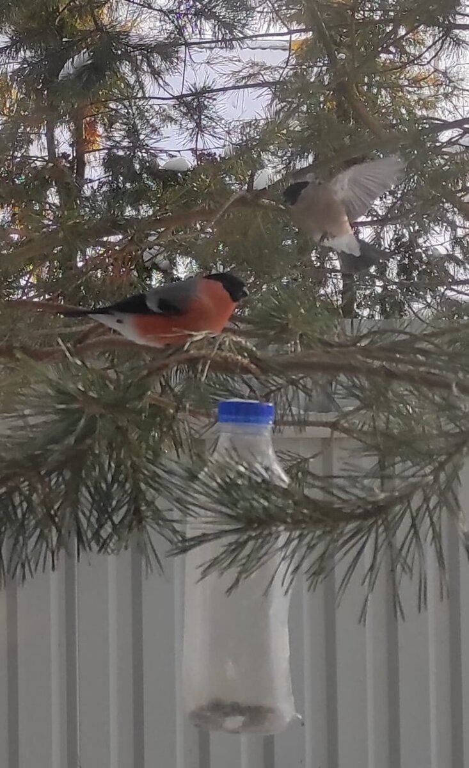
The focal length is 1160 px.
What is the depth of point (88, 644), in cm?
129.3
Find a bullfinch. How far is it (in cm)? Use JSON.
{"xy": [172, 310], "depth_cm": 93.9}
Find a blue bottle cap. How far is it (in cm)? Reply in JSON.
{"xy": [246, 411], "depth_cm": 74.7}
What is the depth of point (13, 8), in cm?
114.5
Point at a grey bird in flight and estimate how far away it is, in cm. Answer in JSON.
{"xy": [343, 208], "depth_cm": 113.8}
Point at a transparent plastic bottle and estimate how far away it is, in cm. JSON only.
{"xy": [238, 617], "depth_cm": 89.1}
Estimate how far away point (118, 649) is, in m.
1.301
